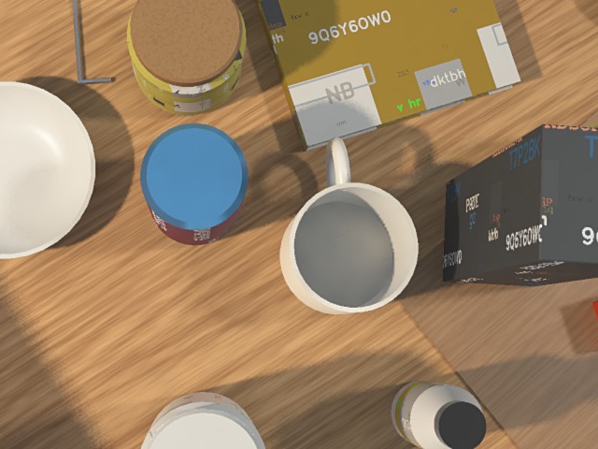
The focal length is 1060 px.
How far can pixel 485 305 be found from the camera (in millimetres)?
771

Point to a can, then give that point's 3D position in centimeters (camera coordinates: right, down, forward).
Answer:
(194, 182), at (-6.3, -2.5, 64.1)

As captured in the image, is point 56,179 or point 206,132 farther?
point 56,179

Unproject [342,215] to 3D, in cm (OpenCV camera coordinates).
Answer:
(3.2, -0.6, 76.7)

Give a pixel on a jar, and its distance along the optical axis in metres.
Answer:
[187,52], 0.677 metres

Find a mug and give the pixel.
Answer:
(348,244)

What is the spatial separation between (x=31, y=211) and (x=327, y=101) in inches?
8.85

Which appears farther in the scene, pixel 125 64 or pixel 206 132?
pixel 125 64

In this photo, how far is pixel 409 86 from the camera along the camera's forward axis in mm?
764

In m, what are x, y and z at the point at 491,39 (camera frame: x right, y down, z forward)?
(0.141, -0.135, 0.773)

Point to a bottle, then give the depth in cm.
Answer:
(438, 416), 65.0 cm

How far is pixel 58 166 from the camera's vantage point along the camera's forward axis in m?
0.75

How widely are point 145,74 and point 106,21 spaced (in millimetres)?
101

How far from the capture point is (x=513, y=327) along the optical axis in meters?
0.77

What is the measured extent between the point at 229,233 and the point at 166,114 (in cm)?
9.8

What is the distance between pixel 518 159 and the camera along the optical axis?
600 millimetres

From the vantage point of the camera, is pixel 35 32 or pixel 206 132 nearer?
pixel 206 132

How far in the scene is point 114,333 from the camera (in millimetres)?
747

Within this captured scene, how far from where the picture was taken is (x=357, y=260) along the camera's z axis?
2.508ft

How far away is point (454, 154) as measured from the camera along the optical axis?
2.571 ft

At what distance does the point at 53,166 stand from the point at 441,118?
28.6cm
